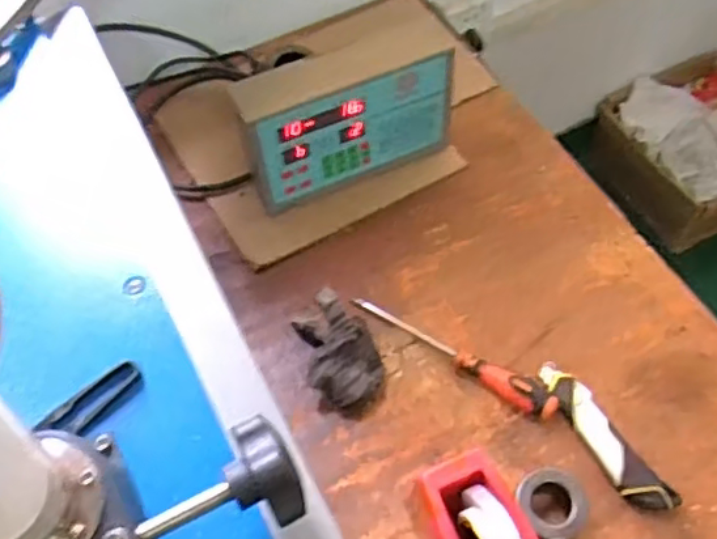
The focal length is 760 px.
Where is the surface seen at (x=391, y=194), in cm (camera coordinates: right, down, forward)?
(3.8, -8.5, 86.3)

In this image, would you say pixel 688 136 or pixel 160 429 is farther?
pixel 688 136

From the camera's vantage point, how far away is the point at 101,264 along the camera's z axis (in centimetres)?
55.7

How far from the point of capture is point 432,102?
0.808 m

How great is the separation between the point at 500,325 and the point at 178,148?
42.4cm

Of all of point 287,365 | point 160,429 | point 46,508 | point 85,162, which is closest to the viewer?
point 46,508

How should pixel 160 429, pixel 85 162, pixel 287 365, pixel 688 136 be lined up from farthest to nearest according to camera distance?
pixel 688 136 > pixel 287 365 > pixel 85 162 > pixel 160 429

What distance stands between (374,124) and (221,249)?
0.690 feet

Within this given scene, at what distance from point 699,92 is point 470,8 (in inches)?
28.41

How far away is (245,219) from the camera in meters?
0.838

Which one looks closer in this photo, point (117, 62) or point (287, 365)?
point (287, 365)

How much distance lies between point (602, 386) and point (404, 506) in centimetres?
22.9

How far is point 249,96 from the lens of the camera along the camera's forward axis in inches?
29.09

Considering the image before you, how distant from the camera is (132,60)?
2.766 feet

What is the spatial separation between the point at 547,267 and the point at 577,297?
0.142 ft

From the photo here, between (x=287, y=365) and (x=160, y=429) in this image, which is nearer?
(x=160, y=429)

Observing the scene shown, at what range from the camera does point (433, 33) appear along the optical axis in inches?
30.13

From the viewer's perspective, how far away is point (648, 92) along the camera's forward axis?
1493 millimetres

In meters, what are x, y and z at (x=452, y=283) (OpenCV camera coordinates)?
(0.098, 0.014, 0.796)

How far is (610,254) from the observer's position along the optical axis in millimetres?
812

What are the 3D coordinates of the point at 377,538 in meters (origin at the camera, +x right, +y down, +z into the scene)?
(0.017, 0.234, 0.664)

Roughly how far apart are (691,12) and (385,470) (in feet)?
4.031

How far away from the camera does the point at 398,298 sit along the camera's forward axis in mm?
791
